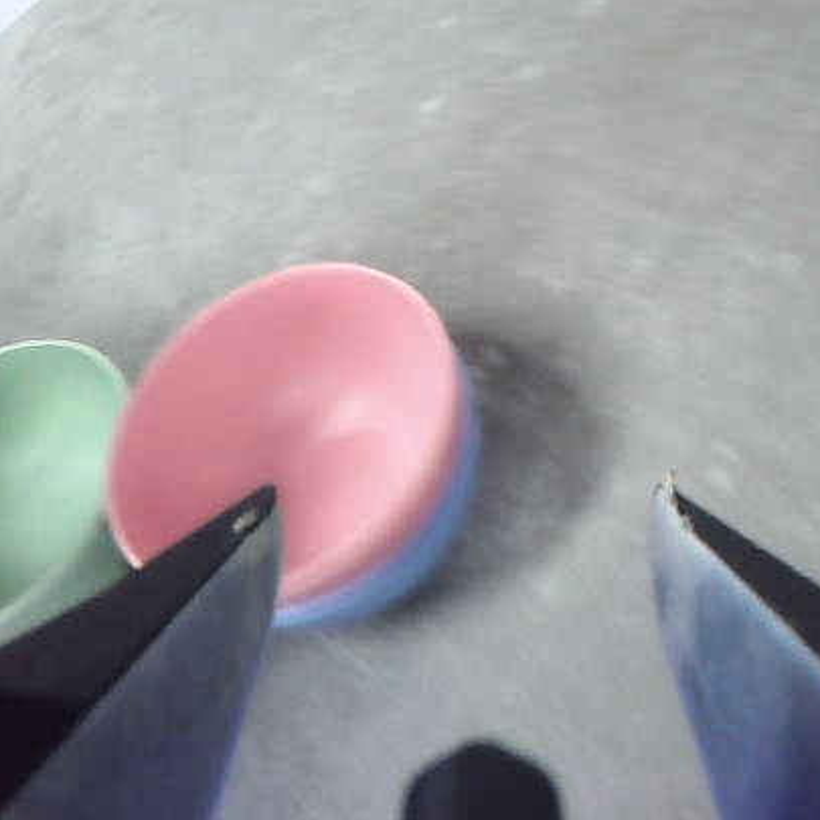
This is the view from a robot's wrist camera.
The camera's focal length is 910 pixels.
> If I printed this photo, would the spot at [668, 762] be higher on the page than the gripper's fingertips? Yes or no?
No.
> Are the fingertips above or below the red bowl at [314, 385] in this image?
Below.
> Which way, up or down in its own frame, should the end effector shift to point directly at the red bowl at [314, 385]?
Down.
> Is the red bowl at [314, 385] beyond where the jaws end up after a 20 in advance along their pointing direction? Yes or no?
No.
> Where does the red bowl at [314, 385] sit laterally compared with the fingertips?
0.072 m left.
